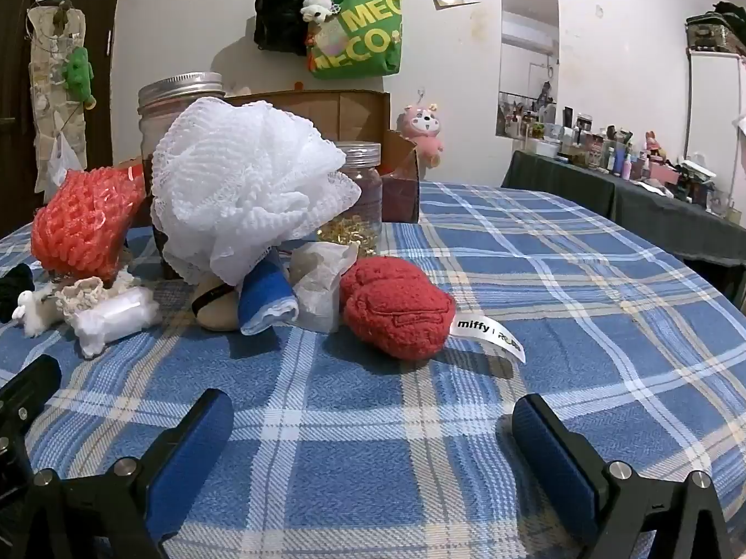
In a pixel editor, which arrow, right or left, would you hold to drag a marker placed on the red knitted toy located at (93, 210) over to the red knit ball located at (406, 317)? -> right
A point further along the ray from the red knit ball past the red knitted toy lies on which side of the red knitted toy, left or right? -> left
